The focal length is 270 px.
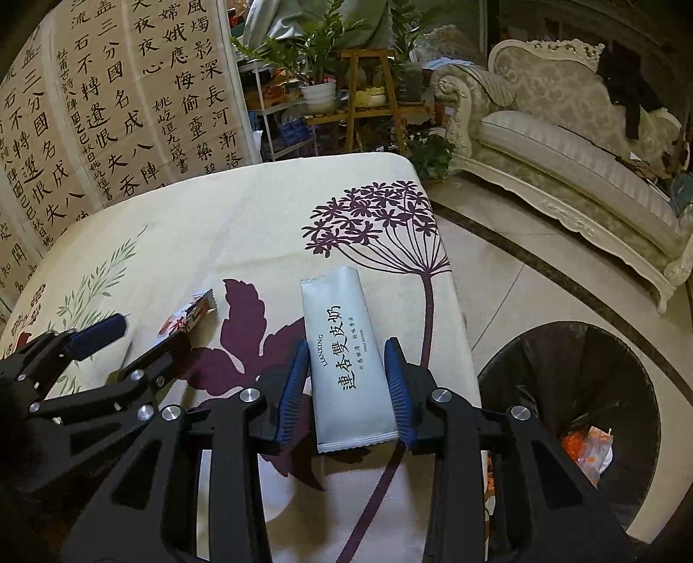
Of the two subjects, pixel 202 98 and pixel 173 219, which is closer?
pixel 173 219

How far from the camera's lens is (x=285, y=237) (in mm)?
209

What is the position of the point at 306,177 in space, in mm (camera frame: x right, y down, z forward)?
(-46, -112, 277)

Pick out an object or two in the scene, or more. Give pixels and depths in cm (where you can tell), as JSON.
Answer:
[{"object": "black-lined trash bin", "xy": [576, 425]}, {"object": "white milk-bar wrapper", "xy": [347, 355], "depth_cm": 11.3}]

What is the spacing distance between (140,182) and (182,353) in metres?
0.92

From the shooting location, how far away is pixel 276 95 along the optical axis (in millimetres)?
1046

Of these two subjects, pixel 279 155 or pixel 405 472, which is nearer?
pixel 405 472

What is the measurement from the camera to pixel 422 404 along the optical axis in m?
0.08

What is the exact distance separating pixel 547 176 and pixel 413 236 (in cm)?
130.4

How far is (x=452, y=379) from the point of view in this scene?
122mm

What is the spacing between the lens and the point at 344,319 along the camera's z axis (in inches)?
4.90

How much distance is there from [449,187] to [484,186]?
0.24m

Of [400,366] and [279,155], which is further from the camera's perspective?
[279,155]

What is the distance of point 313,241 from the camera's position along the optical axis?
0.20 metres

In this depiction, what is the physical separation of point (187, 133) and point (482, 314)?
123.1cm

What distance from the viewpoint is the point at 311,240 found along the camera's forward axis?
0.20 meters

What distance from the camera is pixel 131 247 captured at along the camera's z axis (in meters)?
0.24

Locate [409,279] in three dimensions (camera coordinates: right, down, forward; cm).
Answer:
(3.9, 0.0, 16.7)
